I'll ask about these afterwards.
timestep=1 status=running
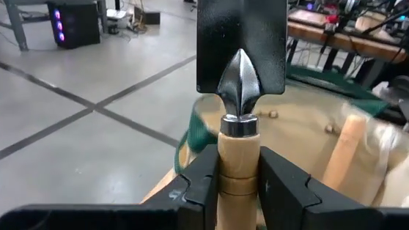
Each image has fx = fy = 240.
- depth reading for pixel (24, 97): 2.0 metres
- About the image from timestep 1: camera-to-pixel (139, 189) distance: 1.3 metres
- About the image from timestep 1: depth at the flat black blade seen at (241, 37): 0.1 metres
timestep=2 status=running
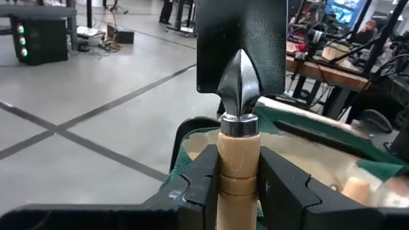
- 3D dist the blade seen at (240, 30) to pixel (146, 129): 2.0 metres
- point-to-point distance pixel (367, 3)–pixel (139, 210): 2.5 metres
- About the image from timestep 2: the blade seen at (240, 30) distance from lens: 0.1 metres
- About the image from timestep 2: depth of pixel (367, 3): 1.9 metres
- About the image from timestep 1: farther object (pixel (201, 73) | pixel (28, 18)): Pixel (28, 18)
